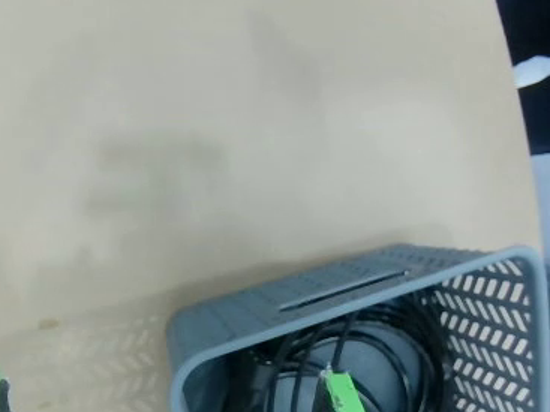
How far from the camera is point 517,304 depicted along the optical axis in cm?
31.7

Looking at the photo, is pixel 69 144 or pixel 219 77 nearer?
pixel 69 144

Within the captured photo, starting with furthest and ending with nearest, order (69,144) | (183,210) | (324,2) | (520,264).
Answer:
1. (324,2)
2. (183,210)
3. (69,144)
4. (520,264)

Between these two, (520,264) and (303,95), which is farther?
(303,95)

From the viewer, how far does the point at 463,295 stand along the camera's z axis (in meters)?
0.372

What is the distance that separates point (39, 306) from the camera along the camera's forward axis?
334 mm

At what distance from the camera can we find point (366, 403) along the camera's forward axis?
38.4 centimetres

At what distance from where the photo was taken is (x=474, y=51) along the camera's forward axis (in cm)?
42.1

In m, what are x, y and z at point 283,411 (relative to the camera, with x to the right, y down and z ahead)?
(0.009, 0.150, 0.383)

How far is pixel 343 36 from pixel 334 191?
113 millimetres

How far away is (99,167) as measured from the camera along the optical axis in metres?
0.342

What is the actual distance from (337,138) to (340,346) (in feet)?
0.482

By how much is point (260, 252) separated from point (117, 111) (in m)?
0.135

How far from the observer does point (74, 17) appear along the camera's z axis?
333mm

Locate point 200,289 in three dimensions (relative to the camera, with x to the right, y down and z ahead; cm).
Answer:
(-5.0, 5.7, 36.5)

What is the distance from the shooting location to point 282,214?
379mm

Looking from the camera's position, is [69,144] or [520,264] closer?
[520,264]

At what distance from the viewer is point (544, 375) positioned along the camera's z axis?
12.06 inches

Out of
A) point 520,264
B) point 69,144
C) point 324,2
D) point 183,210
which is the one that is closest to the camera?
point 520,264

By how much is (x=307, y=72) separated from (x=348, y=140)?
0.056 meters

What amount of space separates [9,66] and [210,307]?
0.207 m

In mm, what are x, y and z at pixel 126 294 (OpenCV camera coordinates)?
(-98, 59, 350)

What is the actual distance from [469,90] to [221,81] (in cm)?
20.3
